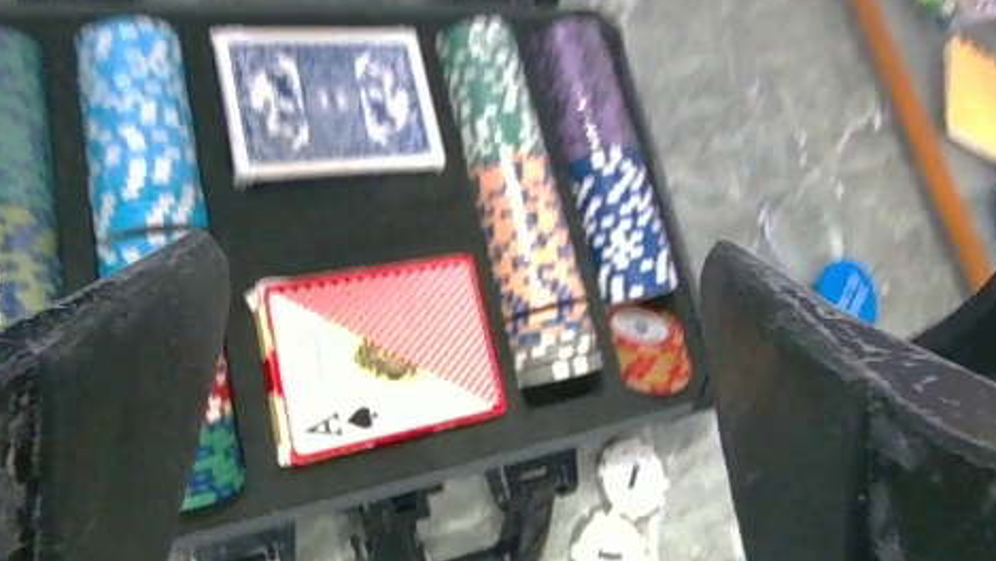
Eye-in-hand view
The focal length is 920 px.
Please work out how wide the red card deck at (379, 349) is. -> 8.9 centimetres.
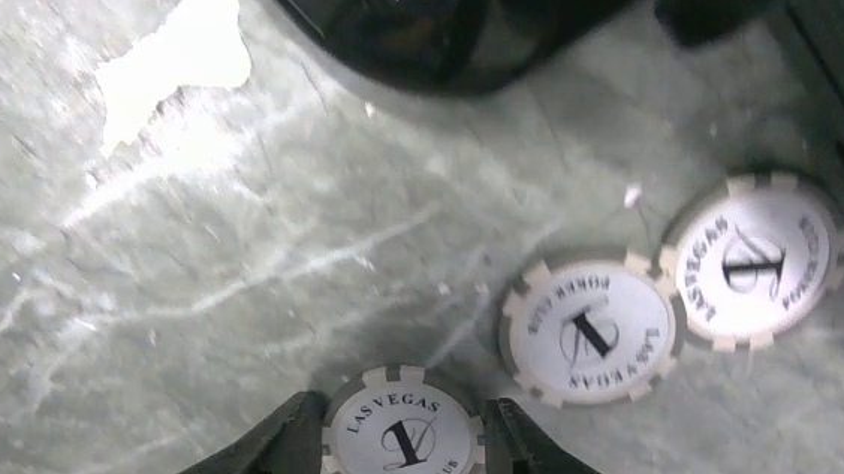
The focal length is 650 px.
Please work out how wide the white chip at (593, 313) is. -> 3.9 centimetres.
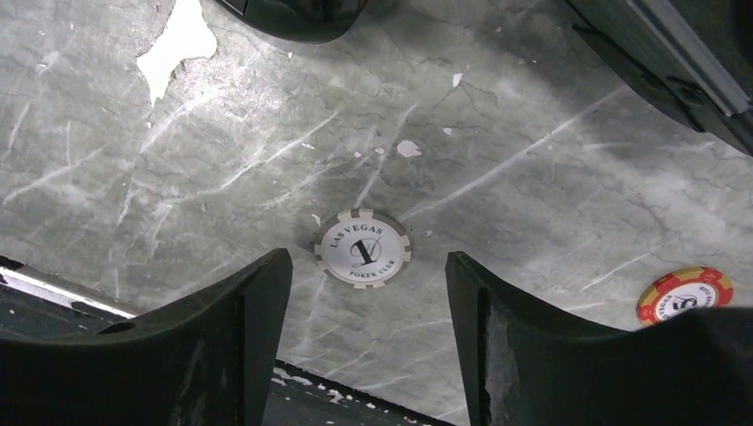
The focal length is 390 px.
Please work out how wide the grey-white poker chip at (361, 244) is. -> 3.9 centimetres.
